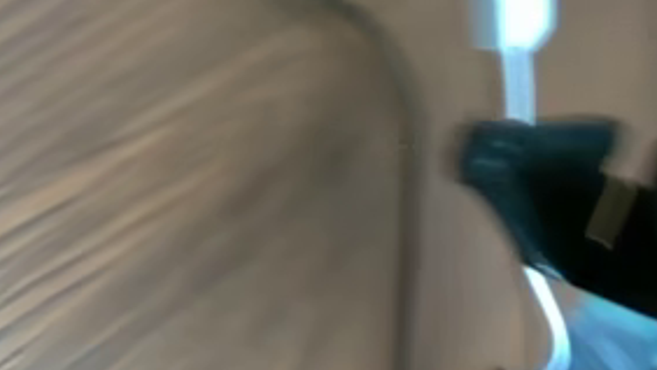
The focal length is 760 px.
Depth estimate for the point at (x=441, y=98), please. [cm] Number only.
49.0
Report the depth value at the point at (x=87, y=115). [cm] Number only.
26.9
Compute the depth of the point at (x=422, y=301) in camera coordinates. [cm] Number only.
50.9
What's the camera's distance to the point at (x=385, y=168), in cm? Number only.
44.6
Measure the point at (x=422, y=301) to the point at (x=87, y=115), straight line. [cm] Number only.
30.0
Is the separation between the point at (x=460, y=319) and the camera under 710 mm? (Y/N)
Y
